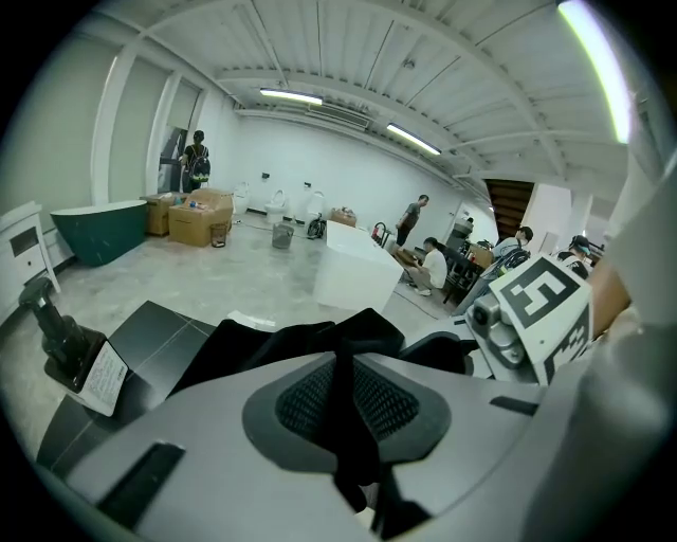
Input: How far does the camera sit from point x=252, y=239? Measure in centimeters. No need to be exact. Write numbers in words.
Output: Two hundred thirty-five centimetres
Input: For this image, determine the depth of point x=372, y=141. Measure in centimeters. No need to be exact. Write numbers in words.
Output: Three hundred seven centimetres
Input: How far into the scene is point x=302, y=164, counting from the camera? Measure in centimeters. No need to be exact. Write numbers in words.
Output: Three hundred forty-five centimetres
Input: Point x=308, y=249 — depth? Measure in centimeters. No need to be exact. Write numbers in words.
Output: Two hundred seventy-four centimetres
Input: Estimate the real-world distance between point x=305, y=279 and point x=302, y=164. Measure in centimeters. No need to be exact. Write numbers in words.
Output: Three hundred twenty-four centimetres
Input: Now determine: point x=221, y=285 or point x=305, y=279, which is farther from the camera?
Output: Point x=305, y=279
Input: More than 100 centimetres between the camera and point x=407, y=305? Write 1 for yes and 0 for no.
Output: 1
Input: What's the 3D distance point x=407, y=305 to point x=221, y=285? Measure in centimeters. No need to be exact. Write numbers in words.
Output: Two hundred nineteen centimetres
